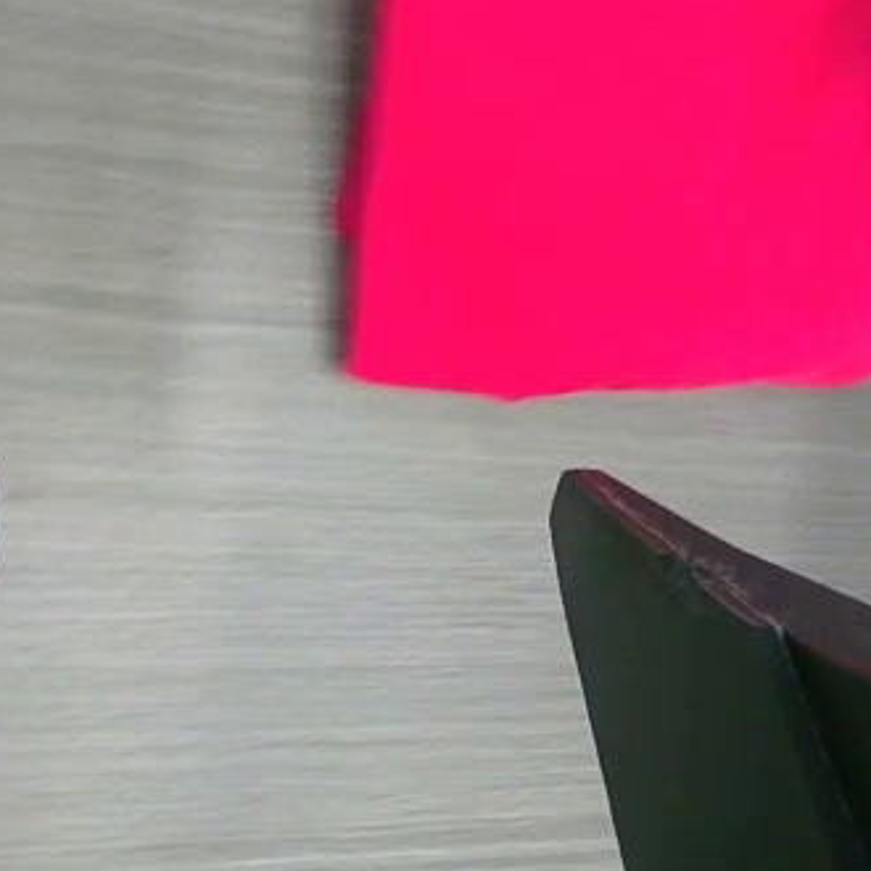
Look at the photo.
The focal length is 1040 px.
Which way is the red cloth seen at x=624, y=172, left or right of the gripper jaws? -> right
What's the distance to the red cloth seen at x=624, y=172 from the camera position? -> 0.393 meters
